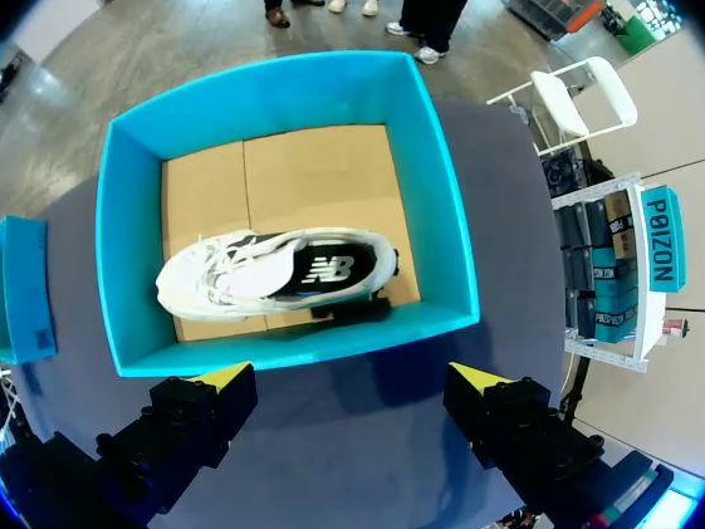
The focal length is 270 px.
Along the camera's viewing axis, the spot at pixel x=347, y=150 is 35.2 cm out.
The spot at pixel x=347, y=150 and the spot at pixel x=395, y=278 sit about 19.3 cm from each other.
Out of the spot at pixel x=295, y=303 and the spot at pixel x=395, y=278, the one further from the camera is the spot at pixel x=395, y=278.
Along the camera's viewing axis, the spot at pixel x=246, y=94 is 24.6 cm out.
